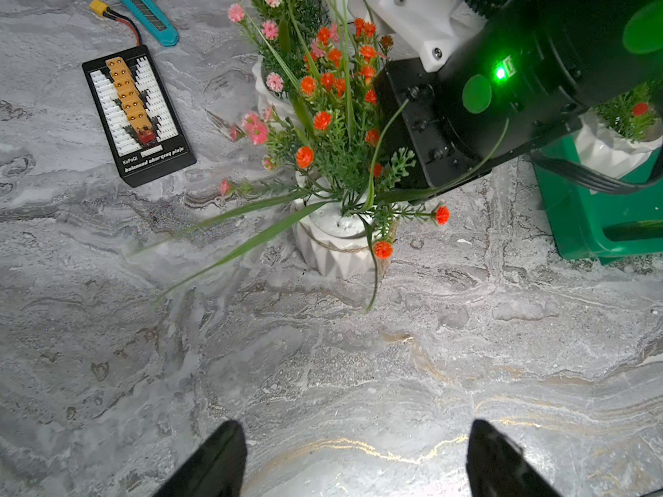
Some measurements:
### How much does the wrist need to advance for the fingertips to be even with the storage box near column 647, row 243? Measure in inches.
Still 7.6 in.

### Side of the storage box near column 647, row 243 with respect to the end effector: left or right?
It's right for the storage box near column 647, row 243.

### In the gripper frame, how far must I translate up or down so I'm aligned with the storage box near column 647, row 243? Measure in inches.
It's 0.9 in down.

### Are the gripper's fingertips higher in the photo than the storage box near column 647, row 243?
No.

